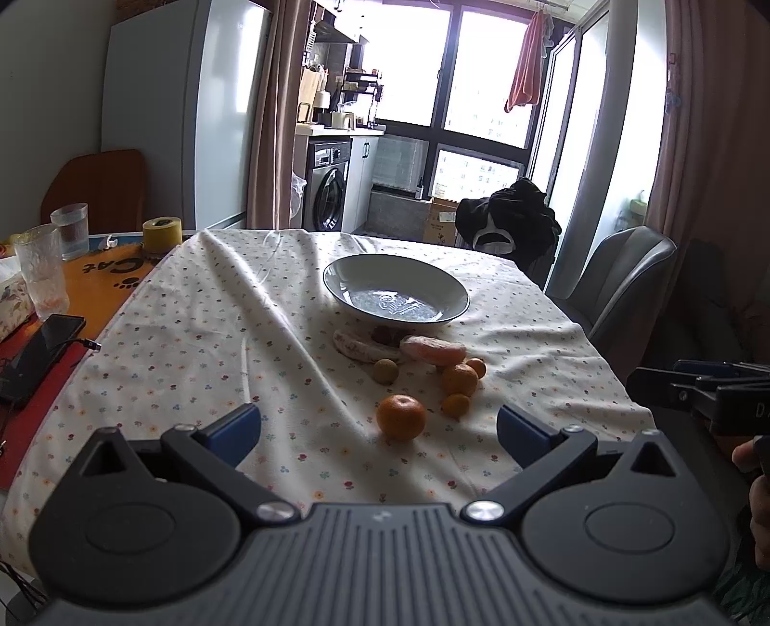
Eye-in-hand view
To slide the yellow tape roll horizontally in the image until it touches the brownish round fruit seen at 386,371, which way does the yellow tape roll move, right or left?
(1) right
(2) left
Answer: 1
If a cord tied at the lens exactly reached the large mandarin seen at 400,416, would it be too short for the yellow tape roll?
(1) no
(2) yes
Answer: 2
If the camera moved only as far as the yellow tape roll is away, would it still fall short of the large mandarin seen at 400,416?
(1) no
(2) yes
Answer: 1
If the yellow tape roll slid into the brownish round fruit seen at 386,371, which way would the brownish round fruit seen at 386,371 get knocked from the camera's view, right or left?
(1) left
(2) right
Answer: 2
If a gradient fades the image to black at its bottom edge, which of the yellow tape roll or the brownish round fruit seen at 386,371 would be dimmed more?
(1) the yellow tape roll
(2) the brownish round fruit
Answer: 2
